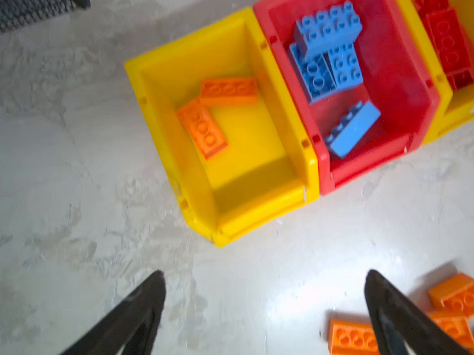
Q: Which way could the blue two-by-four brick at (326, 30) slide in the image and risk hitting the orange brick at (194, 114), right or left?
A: left
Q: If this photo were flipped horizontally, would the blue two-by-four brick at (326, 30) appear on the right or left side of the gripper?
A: left
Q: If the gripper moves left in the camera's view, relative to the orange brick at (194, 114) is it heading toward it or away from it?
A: toward it
